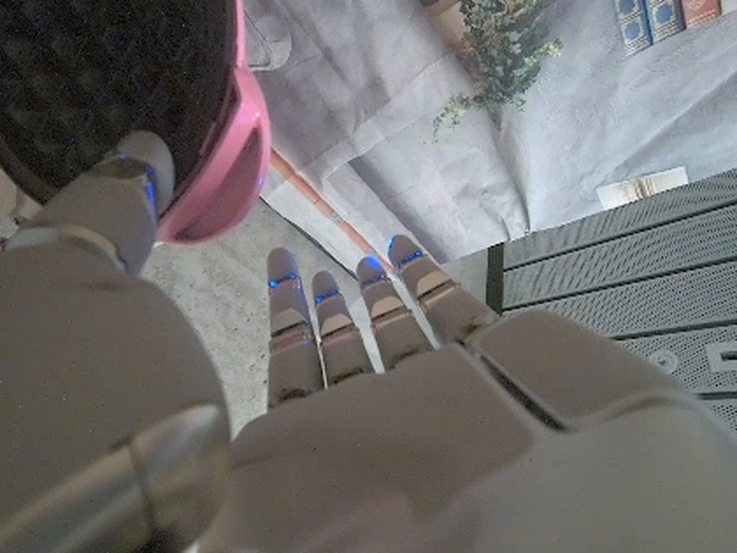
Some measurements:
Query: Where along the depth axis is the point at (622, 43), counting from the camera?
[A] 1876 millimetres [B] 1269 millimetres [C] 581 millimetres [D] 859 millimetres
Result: C
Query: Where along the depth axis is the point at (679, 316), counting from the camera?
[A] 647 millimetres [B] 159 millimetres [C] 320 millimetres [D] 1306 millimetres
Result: D
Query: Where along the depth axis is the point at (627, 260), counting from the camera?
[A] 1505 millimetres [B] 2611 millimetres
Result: A
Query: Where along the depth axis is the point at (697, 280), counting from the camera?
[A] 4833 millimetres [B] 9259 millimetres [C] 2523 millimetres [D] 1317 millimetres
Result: D
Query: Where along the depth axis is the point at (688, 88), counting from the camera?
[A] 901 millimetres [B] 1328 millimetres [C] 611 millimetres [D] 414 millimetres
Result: C
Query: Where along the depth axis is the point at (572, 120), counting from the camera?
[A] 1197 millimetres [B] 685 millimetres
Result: B
